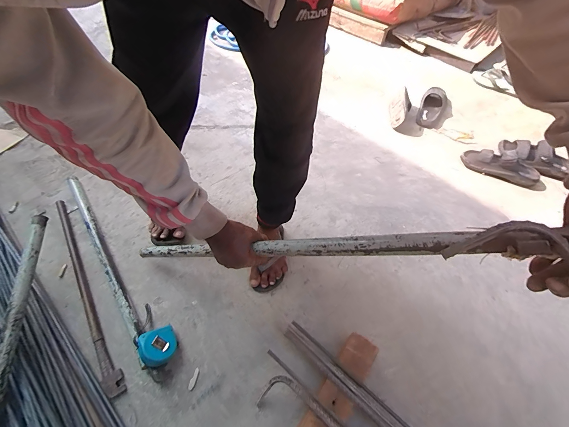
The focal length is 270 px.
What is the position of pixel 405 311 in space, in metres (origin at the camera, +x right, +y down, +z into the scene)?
(0.325, 0.263, 0.733)

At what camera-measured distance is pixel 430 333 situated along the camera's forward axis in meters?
0.702

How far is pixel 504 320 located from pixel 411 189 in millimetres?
493

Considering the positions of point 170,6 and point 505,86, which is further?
point 505,86

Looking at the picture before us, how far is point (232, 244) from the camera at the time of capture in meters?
0.488

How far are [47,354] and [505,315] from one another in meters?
1.147

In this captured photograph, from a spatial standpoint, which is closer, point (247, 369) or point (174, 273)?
point (247, 369)

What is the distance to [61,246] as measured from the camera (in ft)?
2.816

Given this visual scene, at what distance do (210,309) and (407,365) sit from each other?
1.673 ft

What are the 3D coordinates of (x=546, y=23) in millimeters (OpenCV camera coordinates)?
(218, -158, 227)

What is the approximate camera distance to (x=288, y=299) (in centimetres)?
74.7

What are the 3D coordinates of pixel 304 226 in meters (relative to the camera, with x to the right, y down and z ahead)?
(0.067, 0.042, 0.919)

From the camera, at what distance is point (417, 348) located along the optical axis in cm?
67.8

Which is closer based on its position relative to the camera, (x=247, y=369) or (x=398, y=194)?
(x=247, y=369)

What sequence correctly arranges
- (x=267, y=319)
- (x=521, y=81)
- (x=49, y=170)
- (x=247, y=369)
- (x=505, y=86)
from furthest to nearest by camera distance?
(x=505, y=86) > (x=49, y=170) > (x=267, y=319) > (x=247, y=369) > (x=521, y=81)

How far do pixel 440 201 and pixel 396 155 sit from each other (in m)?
0.279

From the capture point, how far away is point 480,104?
1372mm

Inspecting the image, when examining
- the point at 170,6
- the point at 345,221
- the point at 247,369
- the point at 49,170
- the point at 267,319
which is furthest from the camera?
the point at 49,170

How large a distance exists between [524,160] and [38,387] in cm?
167.1

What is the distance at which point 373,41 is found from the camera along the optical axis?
64.45 inches

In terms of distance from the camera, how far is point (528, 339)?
0.711 metres

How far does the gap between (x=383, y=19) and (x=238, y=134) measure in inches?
44.95

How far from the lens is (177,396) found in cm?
59.9
